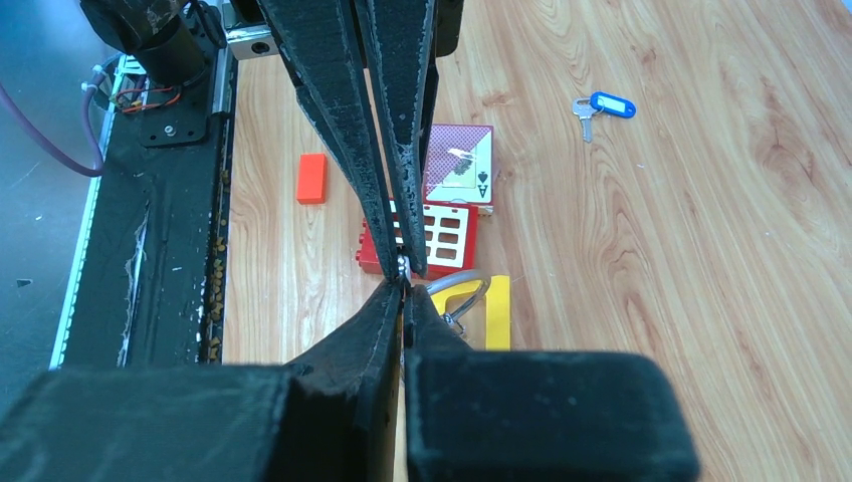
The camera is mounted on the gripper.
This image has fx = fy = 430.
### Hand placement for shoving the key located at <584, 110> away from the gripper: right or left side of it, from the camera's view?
left

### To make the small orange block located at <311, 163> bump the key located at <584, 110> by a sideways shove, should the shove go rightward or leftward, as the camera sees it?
rightward

